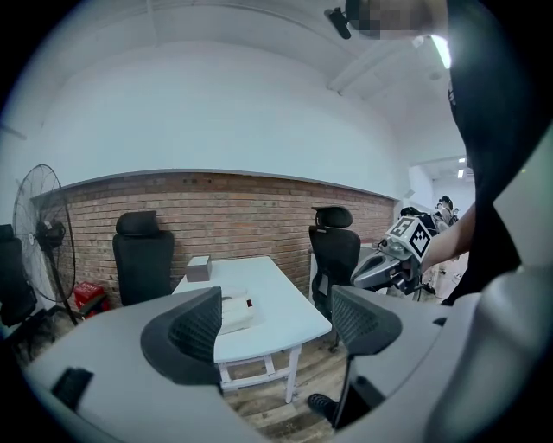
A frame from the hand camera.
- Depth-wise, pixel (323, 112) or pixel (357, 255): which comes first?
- Pixel (357, 255)
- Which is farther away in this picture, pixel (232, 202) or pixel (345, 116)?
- Pixel (345, 116)
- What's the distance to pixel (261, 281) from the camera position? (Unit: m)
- 0.682 m
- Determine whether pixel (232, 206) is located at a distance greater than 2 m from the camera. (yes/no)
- No
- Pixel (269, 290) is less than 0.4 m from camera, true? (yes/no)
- No
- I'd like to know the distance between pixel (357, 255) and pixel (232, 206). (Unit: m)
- 0.971 m
